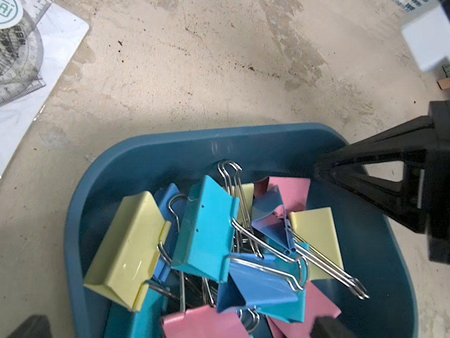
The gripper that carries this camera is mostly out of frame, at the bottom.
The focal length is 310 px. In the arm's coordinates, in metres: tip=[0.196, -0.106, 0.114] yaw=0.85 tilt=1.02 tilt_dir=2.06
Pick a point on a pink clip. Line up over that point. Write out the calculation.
Pink clip: pixel (291, 335)
Spot straight below the gripper: (101, 327)
Offset right in the image ≈ 0.132 m
Offset up in the image ≈ -0.006 m
Image right, in the arm's axes = (cos(yaw), sin(yaw)) = (cos(0.85), sin(0.85)) = (0.660, 0.751)
Image up, in the arm's axes = (-sin(yaw), cos(yaw)) = (-0.751, 0.660)
Move = offset right × image right + offset up × image up = 0.132 × (0.660, 0.751) + (-0.006) × (-0.751, 0.660) = (0.092, 0.095) m
Goal = tip + move = (0.196, -0.106) + (0.092, 0.095) = (0.288, -0.011) m
Length of the move = √(0.092² + 0.095²) = 0.132 m
Lined up before moving (within 0.02 m)? 0.132 ≥ 0.02, so no
